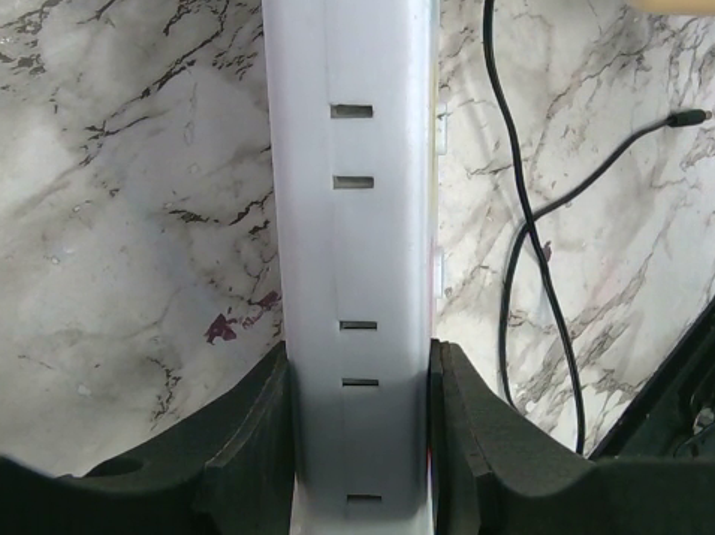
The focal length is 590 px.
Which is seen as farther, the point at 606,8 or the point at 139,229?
the point at 606,8

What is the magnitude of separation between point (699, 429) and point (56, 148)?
0.430m

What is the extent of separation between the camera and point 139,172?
0.501 ft

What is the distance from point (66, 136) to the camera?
14.2cm

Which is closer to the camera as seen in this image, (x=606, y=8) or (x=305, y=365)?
(x=305, y=365)

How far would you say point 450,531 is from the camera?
0.330ft

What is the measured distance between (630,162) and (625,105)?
0.029 metres

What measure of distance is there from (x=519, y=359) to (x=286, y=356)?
0.537 feet

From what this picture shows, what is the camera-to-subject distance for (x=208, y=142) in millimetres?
161

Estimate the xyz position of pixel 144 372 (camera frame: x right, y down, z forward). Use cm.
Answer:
(-5.9, 2.9, 16.5)

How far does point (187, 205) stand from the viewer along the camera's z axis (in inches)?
6.37

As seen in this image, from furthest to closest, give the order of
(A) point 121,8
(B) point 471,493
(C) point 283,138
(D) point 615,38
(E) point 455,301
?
(D) point 615,38, (E) point 455,301, (A) point 121,8, (C) point 283,138, (B) point 471,493

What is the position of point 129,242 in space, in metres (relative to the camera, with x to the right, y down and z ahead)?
(-0.059, -0.006, 0.155)

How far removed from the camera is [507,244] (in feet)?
0.797

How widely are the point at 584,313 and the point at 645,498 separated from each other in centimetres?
27.6

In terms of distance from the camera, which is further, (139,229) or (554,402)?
(554,402)

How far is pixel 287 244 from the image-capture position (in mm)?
116

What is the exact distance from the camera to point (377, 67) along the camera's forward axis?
105mm

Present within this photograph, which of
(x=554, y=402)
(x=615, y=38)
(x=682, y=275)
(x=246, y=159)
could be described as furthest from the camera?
(x=682, y=275)

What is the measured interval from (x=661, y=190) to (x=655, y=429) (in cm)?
16.2

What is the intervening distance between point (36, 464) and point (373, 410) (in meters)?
0.093

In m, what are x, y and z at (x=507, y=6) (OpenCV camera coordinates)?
(0.056, -0.096, 0.214)

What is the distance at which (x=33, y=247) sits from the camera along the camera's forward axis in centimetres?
14.3
